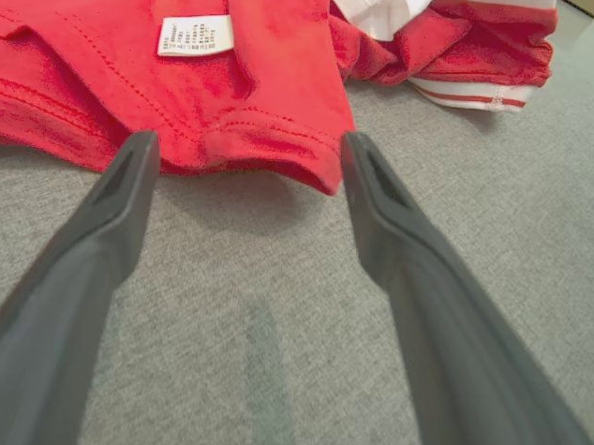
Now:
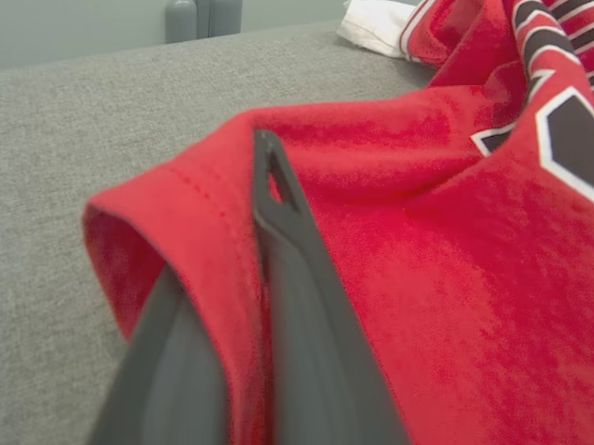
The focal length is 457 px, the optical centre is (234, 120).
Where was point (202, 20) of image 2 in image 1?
out of view
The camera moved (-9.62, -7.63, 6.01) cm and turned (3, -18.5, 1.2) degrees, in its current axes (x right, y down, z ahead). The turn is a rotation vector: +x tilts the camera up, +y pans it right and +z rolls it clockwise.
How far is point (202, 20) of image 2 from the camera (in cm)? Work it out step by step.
Match in image 1: out of view, so can't triangulate
Depth: about 59.0 cm
